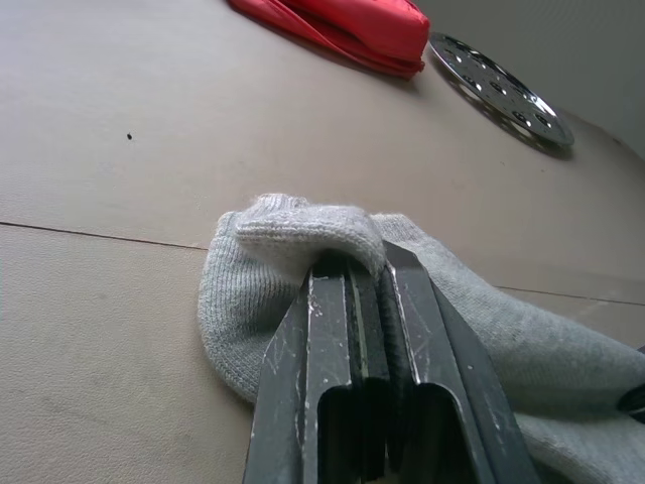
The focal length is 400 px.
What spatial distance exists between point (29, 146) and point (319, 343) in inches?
4.36

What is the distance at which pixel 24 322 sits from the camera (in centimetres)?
8.8

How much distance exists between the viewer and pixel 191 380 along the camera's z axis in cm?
9.4

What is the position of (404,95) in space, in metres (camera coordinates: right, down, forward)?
(0.064, -0.111, 0.306)

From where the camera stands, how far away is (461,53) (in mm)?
446

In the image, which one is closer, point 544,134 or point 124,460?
point 124,460

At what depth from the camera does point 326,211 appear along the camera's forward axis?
0.266 feet

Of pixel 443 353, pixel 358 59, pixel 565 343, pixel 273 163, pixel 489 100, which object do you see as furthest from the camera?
pixel 489 100

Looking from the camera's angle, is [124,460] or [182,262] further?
[182,262]

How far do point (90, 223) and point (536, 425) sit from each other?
13.4 centimetres

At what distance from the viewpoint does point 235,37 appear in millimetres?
227

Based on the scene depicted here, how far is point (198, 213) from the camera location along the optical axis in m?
0.131

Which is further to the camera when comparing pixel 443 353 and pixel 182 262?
pixel 182 262

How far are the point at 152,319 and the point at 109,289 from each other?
14 mm

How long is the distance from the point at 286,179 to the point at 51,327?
10.1 centimetres

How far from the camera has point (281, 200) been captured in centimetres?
12.8

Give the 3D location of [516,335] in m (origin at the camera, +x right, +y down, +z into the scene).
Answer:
(0.049, 0.024, 0.100)

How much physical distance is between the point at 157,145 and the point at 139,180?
21mm

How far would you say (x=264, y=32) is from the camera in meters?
0.252

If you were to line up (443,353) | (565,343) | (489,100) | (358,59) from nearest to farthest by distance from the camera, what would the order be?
(443,353)
(565,343)
(358,59)
(489,100)

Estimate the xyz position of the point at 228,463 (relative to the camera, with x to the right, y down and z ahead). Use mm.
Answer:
(-21, 49, 86)

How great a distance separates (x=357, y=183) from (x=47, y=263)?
0.130 metres

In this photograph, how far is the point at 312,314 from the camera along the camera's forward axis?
0.217 feet
